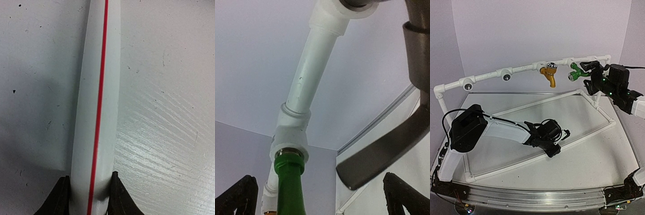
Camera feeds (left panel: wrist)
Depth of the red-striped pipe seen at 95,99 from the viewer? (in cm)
The distance between the lens and the red-striped pipe seen at 95,99 is 10.0 centimetres.
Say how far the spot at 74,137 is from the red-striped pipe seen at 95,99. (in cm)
The vector from the spot at 74,137 to the red-striped pipe seen at 95,99 has a length of 2.9 centimetres.
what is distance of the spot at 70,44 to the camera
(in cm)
The spot at 70,44 has a depth from the camera of 11.0 centimetres.
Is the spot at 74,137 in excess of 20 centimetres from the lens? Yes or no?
No
